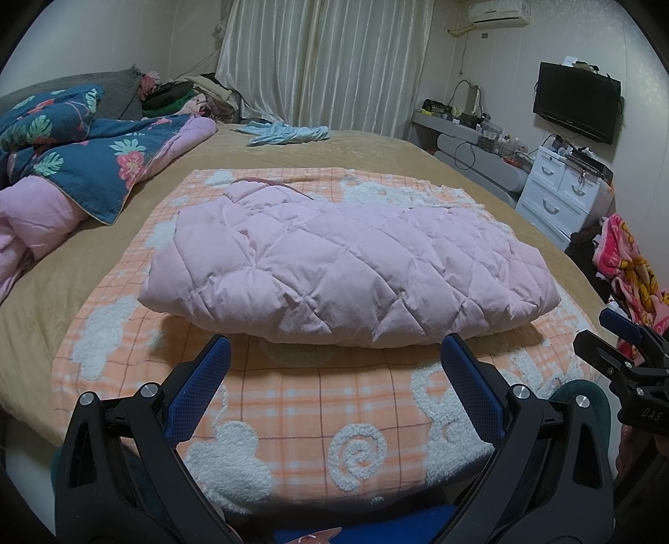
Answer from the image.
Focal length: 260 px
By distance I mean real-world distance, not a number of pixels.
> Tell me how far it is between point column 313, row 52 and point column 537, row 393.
About 10.1 ft.
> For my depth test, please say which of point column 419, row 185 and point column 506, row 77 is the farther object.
Point column 506, row 77.
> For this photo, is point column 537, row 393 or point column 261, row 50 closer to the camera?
Pretty sure it's point column 537, row 393.
